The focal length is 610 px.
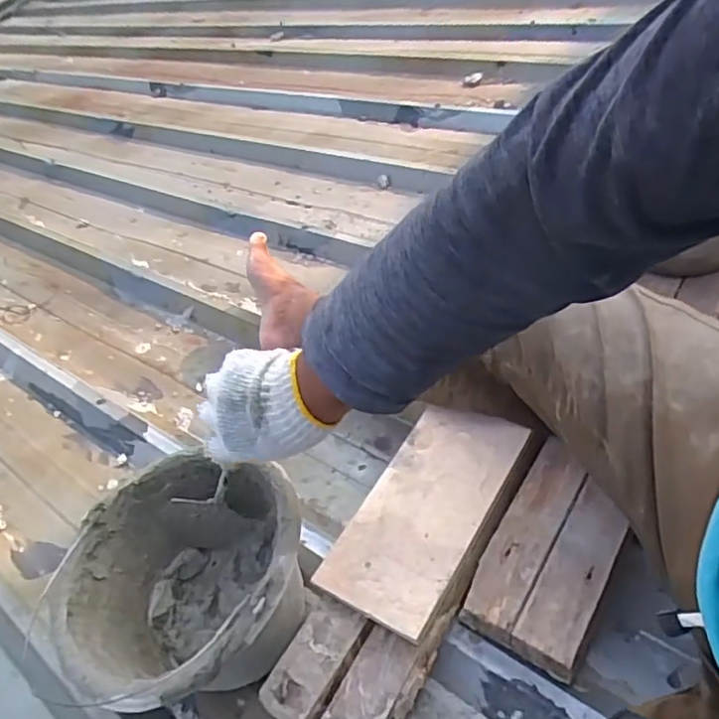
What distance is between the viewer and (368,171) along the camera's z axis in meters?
1.347

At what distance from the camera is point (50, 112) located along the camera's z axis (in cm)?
199.5

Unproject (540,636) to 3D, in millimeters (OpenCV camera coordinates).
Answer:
(160, 245, 539)

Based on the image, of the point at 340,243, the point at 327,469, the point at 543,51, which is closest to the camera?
the point at 327,469

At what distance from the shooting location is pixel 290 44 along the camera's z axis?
6.849 feet

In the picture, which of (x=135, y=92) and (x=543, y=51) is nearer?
(x=543, y=51)

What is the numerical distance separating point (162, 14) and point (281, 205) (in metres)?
1.691

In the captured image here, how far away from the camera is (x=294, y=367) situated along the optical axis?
466mm

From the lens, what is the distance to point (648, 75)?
24.6 cm

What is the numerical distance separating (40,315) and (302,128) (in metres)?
0.791

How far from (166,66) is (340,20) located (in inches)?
25.67

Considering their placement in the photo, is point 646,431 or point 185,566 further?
point 185,566

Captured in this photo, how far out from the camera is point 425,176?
1.259m

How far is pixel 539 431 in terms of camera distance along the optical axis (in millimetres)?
670

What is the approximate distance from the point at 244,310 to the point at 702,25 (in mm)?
878

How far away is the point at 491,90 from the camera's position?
5.117 ft

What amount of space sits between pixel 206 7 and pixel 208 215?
5.304 feet

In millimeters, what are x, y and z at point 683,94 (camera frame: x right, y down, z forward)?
(126, -102, 236)

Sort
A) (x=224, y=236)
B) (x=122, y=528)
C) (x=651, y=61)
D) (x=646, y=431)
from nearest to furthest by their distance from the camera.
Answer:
(x=651, y=61), (x=646, y=431), (x=122, y=528), (x=224, y=236)

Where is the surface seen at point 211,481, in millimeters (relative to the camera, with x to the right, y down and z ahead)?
(-164, 134, 672)

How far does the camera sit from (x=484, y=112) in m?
1.443

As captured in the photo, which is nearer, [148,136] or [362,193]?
[362,193]

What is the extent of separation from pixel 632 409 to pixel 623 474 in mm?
56
